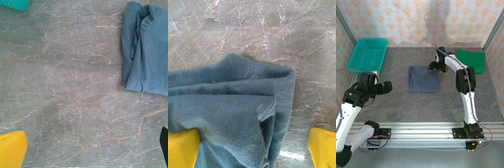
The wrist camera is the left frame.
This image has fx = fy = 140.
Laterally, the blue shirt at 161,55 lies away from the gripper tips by 7in to the right.
